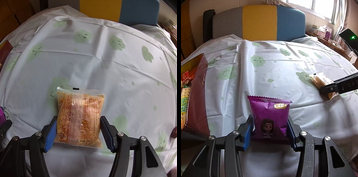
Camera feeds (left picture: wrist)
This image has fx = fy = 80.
What's the depth to the spot at (50,158)?

0.089 metres

What's the camera depth reading for the spot at (87,121)?

0.100 metres

Say which is more distant from the camera: the spot at (52,160) or the spot at (101,68).

the spot at (101,68)

